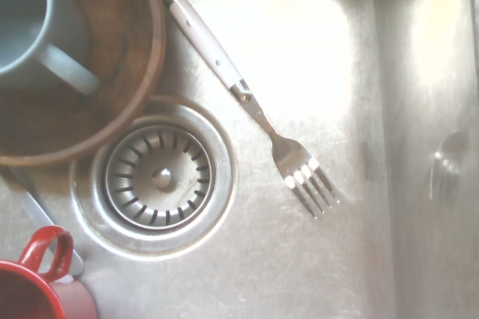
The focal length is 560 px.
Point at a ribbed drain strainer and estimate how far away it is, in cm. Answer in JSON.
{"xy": [159, 168], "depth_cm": 42.1}
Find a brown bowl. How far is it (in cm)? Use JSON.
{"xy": [53, 126], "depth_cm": 39.8}
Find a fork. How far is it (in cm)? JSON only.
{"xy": [298, 168], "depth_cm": 40.6}
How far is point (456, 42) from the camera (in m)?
0.256
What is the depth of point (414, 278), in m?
0.349
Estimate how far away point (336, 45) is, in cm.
40.9
